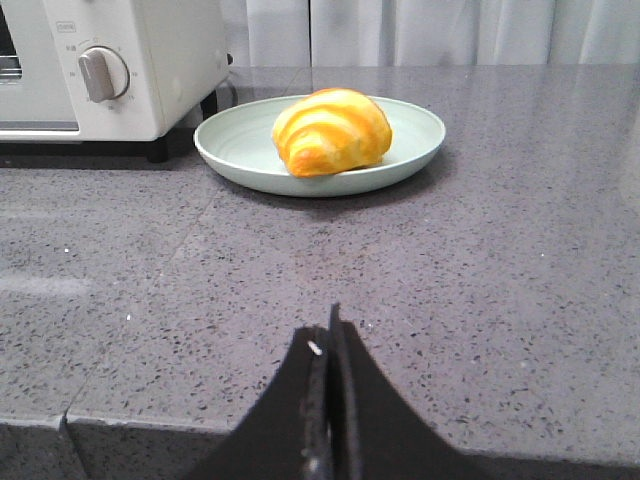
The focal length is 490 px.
1. Quick sanity check: is the plate near (232,140) closer than 100 mm to the end effector tips? Write 1 for yes and 0 for no.
0
